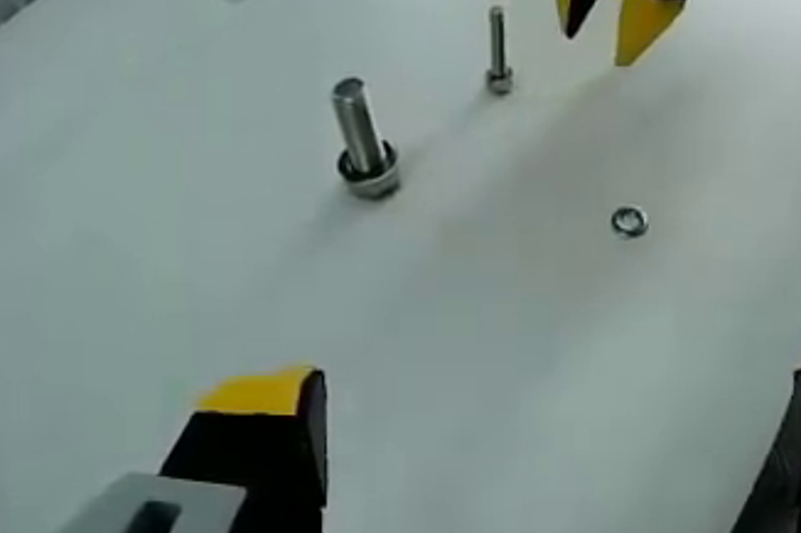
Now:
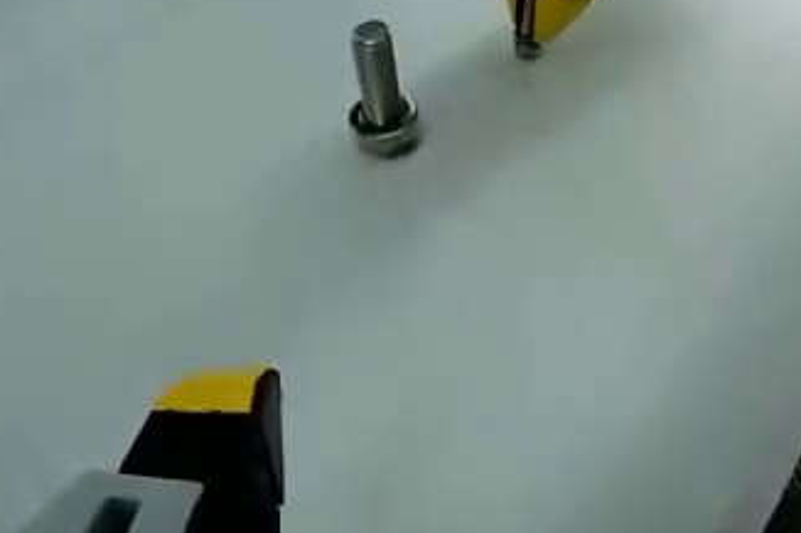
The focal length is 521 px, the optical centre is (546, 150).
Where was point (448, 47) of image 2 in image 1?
[425, 92]
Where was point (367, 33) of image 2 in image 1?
[345, 91]
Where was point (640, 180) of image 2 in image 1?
[610, 203]
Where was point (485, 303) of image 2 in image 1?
[471, 329]
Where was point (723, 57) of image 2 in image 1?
[690, 73]
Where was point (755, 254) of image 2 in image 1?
[722, 265]
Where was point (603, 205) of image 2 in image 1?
[576, 230]
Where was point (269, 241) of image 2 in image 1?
[274, 286]
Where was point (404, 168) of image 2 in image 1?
[390, 211]
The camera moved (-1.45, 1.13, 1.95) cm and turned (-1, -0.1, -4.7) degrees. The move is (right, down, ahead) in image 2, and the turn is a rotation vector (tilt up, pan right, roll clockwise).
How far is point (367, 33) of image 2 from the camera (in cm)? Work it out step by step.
In image 1: (345, 91)
Lens distortion: too large to triangulate
Depth ≈ 22.0 cm
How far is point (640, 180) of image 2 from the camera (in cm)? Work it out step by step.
In image 1: (610, 203)
Lens distortion: small
Without the rotation = (610, 203) rotated by (1, 0.1, 4.7) degrees = (607, 199)
Shift in x = 607 - 640 = -33 px
Pixels from centre = 607 - 546 = 61 px
Depth = (focal length × move right - pixels from centre × move ahead) / shift = (521 × (-1.45) - 61 × 1.95) / (-33) = (-755.45 - 118.95) / (-33) = -874.4 / (-33) = 26.5 cm
